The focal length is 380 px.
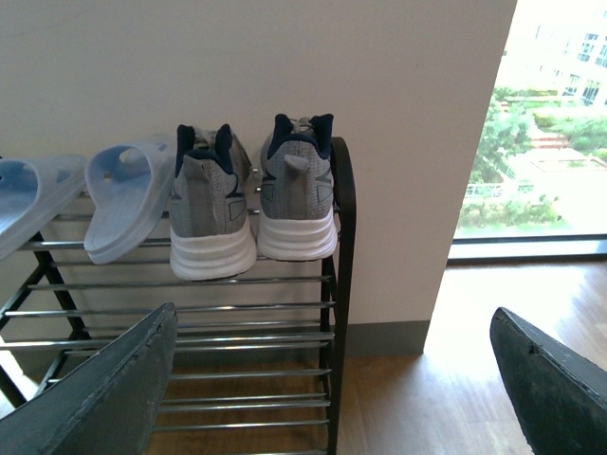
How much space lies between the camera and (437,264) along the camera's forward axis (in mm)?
703

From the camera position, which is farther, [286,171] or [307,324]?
[307,324]

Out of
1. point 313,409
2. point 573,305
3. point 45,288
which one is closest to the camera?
point 45,288

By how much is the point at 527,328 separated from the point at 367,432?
0.746 metres

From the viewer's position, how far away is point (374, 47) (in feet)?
1.576

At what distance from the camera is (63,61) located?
0.468m

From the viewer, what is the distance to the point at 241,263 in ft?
1.204

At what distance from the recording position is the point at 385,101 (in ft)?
1.700

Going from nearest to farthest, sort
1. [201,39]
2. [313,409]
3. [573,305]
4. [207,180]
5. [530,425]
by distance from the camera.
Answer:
[530,425] → [207,180] → [201,39] → [313,409] → [573,305]

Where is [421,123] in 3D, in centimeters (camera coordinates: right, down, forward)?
(16.9, -15.5, 53.9)

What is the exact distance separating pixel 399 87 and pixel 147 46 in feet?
1.079

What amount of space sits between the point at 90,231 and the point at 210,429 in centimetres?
54.0

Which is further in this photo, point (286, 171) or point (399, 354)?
point (399, 354)

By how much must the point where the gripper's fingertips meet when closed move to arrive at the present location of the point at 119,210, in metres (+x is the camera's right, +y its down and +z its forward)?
(-0.189, -0.043, 0.269)

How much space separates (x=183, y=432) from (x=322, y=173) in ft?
2.097

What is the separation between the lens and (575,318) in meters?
0.983

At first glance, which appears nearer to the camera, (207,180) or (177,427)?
(207,180)

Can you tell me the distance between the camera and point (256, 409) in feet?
2.350

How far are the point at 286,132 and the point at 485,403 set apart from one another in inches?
29.30

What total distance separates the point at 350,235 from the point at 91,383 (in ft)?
1.049

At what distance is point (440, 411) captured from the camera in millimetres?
768

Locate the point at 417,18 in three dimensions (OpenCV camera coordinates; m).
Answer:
(0.142, -0.266, 0.467)

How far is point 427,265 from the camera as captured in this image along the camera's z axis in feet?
2.304

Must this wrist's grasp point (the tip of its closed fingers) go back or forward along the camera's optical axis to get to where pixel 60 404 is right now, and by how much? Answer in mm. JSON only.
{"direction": "back", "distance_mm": 37}

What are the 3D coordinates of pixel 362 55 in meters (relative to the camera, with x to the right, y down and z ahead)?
(0.076, -0.227, 0.484)

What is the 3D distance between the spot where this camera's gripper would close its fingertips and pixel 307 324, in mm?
690

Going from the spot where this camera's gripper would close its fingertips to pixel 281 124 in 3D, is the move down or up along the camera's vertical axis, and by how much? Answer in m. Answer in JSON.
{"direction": "up", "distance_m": 0.123}
